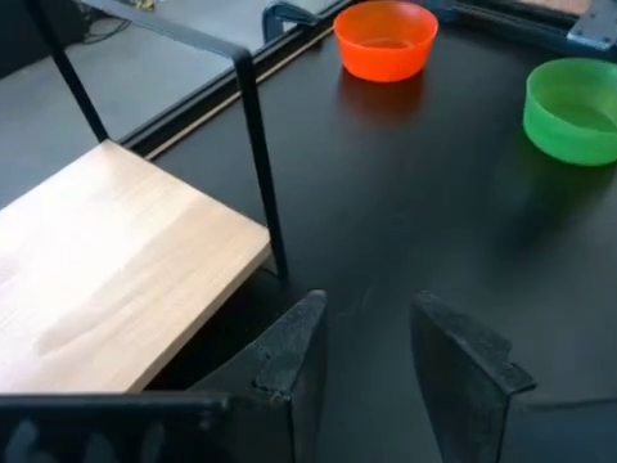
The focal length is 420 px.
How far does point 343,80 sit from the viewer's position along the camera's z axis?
49.6 cm

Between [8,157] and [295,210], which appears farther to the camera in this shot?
[8,157]

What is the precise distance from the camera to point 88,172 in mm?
351

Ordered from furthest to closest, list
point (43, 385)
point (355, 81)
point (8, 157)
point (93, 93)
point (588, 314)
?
point (93, 93) → point (8, 157) → point (355, 81) → point (588, 314) → point (43, 385)

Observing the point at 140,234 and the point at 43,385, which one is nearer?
the point at 43,385

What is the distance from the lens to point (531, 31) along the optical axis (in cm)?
50.7

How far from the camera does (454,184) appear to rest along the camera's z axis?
380 mm

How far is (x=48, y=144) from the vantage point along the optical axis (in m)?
1.84

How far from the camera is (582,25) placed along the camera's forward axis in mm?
491

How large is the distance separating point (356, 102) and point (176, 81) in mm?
1858

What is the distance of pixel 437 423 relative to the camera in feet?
0.27

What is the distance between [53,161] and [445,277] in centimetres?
187.8

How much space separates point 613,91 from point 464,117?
149 millimetres

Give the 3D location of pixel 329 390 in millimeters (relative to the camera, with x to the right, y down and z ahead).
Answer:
(15, 107, 279)

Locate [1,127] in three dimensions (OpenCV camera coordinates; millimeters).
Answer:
(-1375, -465, 1937)

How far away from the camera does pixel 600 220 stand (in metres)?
0.34

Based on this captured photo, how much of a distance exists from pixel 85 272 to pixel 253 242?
0.377 feet
